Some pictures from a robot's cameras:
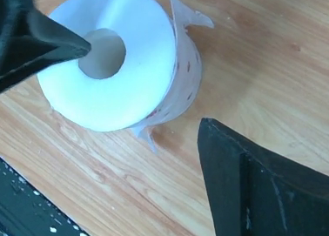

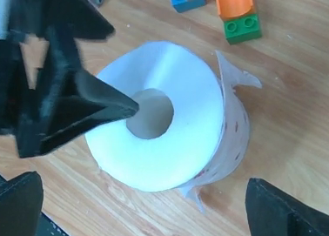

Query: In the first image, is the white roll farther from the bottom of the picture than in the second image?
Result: Yes
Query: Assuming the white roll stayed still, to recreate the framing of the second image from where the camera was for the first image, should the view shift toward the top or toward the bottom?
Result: Toward the top
